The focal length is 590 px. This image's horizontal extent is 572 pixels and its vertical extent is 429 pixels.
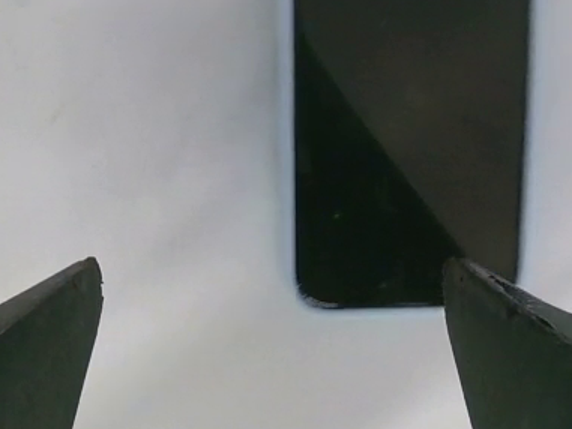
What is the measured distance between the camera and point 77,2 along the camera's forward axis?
16.9 cm

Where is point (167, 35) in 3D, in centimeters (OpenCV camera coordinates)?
(-3.5, -5.3, 17.1)

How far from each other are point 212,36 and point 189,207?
0.052 metres

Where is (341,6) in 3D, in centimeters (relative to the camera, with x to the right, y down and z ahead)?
(1.6, -6.1, 17.0)

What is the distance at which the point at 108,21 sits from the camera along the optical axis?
170 millimetres

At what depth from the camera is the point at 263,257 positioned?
0.184 metres

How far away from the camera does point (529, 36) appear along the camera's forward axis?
0.571 ft

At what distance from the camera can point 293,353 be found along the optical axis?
18.9 centimetres

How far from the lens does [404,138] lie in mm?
176

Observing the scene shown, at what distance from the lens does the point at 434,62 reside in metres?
0.173

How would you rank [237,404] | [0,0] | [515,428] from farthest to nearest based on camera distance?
1. [237,404]
2. [0,0]
3. [515,428]

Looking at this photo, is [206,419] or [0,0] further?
[206,419]

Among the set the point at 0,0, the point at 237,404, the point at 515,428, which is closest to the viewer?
the point at 515,428

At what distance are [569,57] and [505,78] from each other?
0.071 feet

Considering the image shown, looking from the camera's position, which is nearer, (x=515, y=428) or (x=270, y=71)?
(x=515, y=428)

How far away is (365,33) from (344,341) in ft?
0.313

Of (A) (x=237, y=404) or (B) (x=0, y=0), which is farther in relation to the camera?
(A) (x=237, y=404)

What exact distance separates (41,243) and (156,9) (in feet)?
0.261

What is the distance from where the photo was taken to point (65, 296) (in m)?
0.124

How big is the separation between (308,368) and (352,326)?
0.78 inches

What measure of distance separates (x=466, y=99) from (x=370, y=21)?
3.7cm

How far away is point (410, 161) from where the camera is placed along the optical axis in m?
0.178

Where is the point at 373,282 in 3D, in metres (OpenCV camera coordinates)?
(0.027, 0.021, 0.184)
